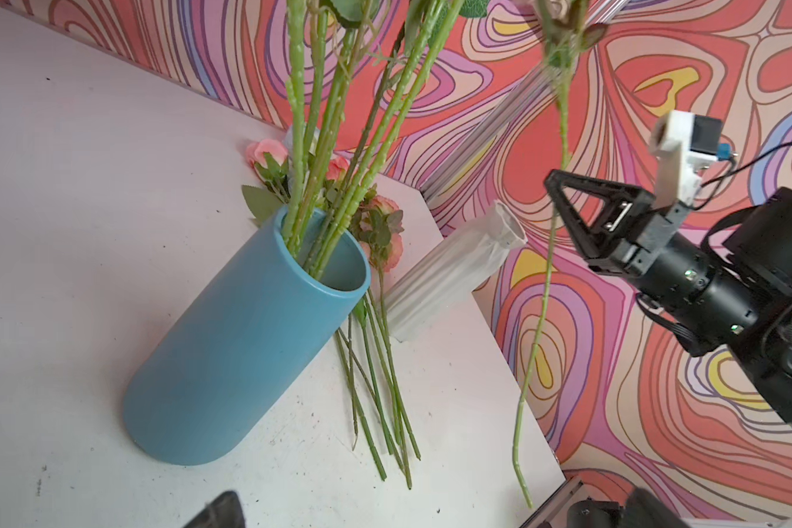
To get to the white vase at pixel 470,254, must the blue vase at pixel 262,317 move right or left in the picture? Right.
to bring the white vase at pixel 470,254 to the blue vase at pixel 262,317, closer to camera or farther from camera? Closer.
